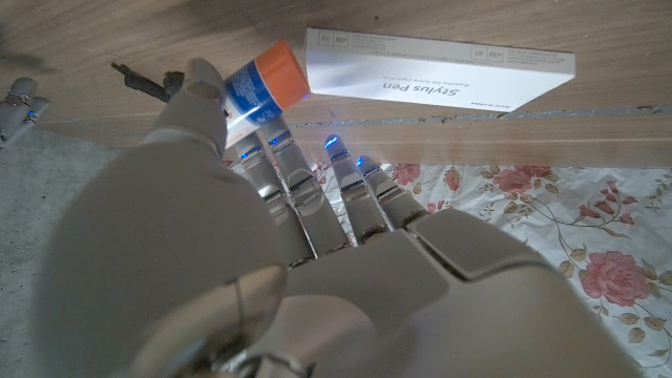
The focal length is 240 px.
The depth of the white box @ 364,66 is 17.3 cm.
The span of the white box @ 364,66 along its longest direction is 18.5 cm.
